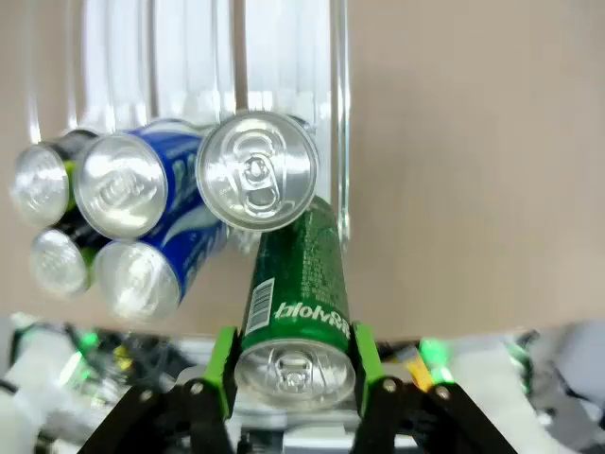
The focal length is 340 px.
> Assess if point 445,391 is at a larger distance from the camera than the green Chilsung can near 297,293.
No
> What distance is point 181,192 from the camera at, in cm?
Approx. 16.5 cm
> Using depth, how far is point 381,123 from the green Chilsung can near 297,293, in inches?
Approx. 7.3 in
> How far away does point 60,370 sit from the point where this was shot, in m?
Approx. 0.488 m
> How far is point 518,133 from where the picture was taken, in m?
Approx. 0.259 m
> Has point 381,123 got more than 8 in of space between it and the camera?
Yes
